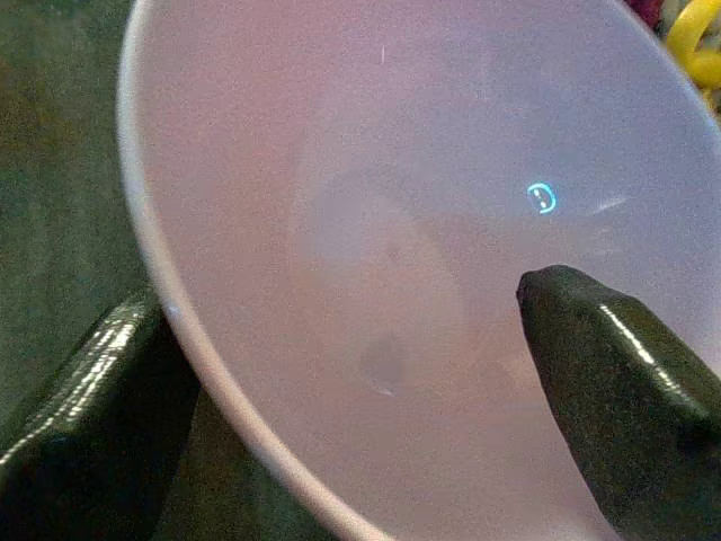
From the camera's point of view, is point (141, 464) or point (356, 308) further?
point (356, 308)

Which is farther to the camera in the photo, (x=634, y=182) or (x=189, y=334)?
(x=634, y=182)

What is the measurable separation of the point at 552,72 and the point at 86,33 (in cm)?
13.9

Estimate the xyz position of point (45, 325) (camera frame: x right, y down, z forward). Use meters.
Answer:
(-0.066, 0.013, 0.095)

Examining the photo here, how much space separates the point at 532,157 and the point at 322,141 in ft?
0.241

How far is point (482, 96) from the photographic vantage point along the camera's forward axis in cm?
14.7

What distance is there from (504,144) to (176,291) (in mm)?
120

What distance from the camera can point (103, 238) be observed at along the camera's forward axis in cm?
10.5

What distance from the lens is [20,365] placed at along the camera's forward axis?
9.1cm

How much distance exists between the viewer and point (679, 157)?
151 millimetres

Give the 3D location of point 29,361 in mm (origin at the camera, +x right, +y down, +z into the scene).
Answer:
(-67, 20, 92)

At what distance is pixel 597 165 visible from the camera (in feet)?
0.507

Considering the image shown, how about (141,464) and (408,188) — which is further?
(408,188)

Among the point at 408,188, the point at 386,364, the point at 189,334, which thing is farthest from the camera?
the point at 408,188

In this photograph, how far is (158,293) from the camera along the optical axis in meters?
0.070

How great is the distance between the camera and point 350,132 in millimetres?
131

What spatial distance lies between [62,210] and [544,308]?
0.108 m

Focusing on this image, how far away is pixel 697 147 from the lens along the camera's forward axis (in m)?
0.150

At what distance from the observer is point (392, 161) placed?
0.457ft

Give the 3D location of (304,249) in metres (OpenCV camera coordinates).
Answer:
(-0.014, -0.004, 0.116)

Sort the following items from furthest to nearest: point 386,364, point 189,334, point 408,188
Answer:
point 408,188, point 386,364, point 189,334

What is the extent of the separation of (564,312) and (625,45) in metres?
0.119
